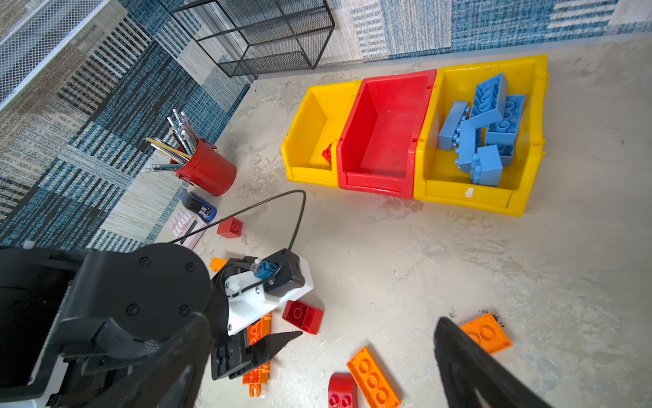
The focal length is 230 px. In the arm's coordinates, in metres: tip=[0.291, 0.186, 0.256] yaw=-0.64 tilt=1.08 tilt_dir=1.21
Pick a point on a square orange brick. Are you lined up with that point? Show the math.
Square orange brick: pixel (485, 333)
Spot straight below the gripper: (412, 346)
Offset right in the image ~ 0.080 m
Offset up in the image ~ 0.012 m
Image right, in the arm's axes = (cos(yaw), sin(yaw)) = (cos(-0.64), sin(-0.64)) = (0.802, -0.597)
Image up, in the arm's axes = (-sin(yaw), cos(yaw)) = (0.597, 0.802)
Move = offset right * image right + offset up * image up = 0.080 * (0.802, -0.597) + 0.012 * (0.597, 0.802) = (0.071, -0.038) m
Goal = tip + move = (0.291, 0.186) + (0.071, -0.038) = (0.362, 0.148) m
Distance to move = sqrt(0.071**2 + (-0.038)**2) = 0.081 m
Lined up (within 0.02 m)? 0.081 >= 0.02, so no
